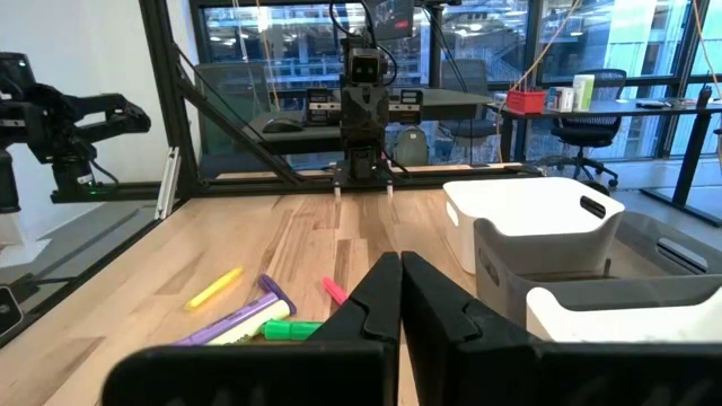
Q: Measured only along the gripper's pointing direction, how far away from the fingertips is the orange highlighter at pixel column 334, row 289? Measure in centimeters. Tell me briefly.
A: 26.8 centimetres along the approach axis.
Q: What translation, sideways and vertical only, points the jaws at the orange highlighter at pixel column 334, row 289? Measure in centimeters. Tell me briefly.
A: Shift 4.9 centimetres left and 18.8 centimetres down.
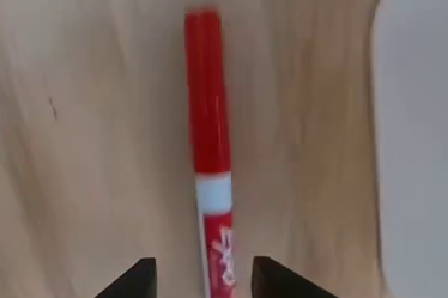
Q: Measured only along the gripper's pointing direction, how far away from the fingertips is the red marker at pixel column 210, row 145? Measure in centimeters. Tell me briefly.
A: 1.8 centimetres along the approach axis.
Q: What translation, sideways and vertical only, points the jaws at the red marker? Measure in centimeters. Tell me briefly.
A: Shift 0.1 centimetres right and 3.2 centimetres up.
